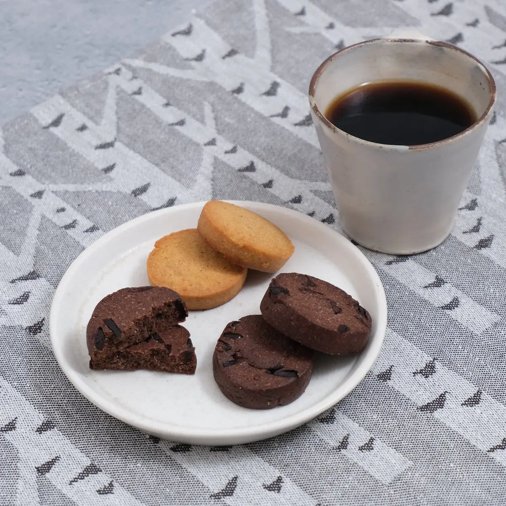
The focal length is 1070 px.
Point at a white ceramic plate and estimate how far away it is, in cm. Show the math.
Pixel: (201, 391)
Edge pixels: (52, 343), (386, 317)
Size in the image = √((386 - 52)² + (343 - 317)²) = 335 px
Actual size ≈ 15.5 cm
Depth = focal length × actual size / size in the image = 1070 × 15.5 / 335 = 49.5 cm
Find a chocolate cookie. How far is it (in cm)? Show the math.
Pixel: (316, 314)
Edge pixels: (267, 290), (368, 339)
Size in the image = √((368 - 267)² + (339 - 290)²) = 112 px
Actual size ≈ 4.9 cm
Depth = focal length × actual size / size in the image = 1070 × 4.9 / 112 = 46.8 cm
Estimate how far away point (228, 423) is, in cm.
46.2
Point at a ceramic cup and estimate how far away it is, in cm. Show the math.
Pixel: (400, 173)
Edge pixels: (393, 252), (407, 39)
Size in the image = √((407 - 393)² + (252 - 39)²) = 213 px
Actual size ≈ 10.5 cm
Depth = focal length × actual size / size in the image = 1070 × 10.5 / 213 = 52.7 cm
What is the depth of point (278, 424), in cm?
44.8
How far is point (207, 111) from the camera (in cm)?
63.5
